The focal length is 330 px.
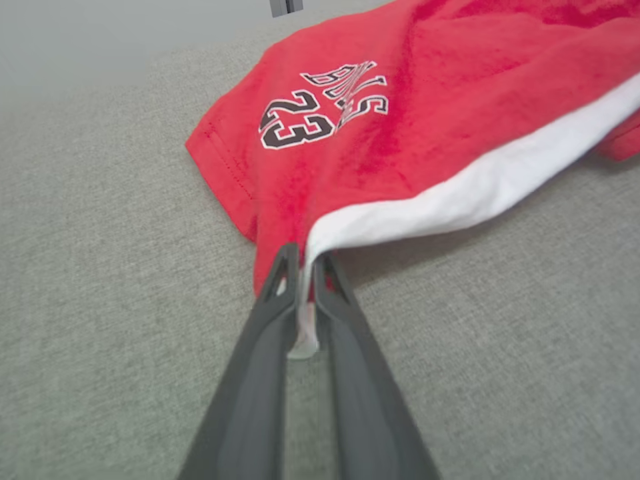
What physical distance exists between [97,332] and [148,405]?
1.48 inches

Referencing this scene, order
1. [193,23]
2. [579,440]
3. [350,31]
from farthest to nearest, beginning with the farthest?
[193,23] → [350,31] → [579,440]

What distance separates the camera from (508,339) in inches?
4.33

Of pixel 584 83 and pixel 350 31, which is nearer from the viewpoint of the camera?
pixel 584 83

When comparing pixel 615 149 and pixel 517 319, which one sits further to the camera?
pixel 615 149

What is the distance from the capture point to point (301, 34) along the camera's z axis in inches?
7.40

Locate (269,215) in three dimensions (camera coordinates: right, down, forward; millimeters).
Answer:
(-19, -9, 122)

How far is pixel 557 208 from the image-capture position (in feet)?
0.45

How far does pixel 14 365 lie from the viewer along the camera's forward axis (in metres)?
0.12

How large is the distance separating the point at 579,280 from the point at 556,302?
0.046 feet

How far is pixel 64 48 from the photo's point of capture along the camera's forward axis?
19.62 inches

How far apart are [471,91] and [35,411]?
211mm

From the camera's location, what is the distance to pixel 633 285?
0.383 feet

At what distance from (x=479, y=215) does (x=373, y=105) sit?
0.06 meters

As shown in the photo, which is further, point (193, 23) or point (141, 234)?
point (193, 23)

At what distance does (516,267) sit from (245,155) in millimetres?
126

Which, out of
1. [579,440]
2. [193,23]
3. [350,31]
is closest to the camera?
[579,440]

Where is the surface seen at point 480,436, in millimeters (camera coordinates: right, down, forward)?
(47, 58, 96)

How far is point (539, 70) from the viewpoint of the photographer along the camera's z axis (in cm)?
12.9

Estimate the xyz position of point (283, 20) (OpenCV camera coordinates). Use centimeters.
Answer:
(-3.5, -21.1, 30.1)

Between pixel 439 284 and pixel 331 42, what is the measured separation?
0.14 meters

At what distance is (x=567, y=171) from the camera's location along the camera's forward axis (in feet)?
0.48

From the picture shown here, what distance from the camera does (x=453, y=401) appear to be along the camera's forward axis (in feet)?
0.33
